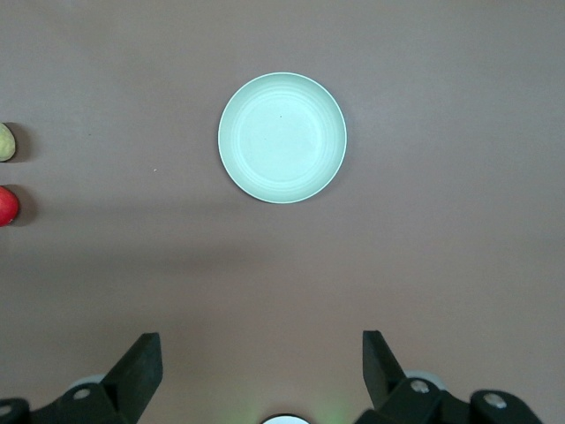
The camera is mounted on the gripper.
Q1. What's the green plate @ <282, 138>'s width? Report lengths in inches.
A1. Approximately 9.1 inches

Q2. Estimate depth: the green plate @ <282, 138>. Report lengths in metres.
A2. Approximately 0.617 metres

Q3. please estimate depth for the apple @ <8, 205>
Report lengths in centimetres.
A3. Approximately 58.8 centimetres

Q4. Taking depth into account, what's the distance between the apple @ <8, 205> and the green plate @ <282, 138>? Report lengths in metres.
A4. Approximately 0.493 metres

